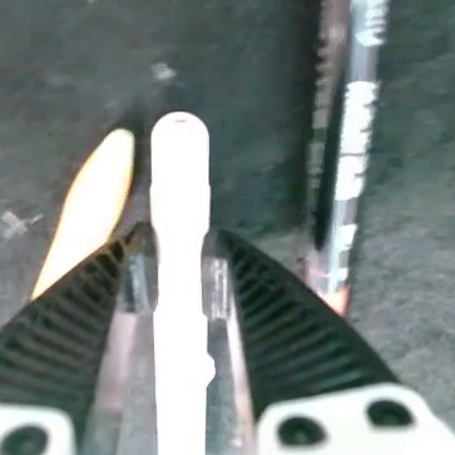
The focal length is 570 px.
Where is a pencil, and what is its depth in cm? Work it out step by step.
Pixel: (89, 209)
Edge pixels: (62, 208), (115, 227)
Size in pixels = √((115 - 62)² + (227 - 208)²) = 56 px
Physical size ≈ 1.3 cm
Distance = focal length · physical size / size in pixels = 570 · 1.3 / 56 = 13.2 cm
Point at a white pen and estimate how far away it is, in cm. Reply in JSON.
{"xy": [181, 163], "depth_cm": 13.0}
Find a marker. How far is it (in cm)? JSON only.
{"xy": [352, 105], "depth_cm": 11.4}
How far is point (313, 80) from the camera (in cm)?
12.4
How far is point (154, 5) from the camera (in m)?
0.115
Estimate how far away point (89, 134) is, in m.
0.127
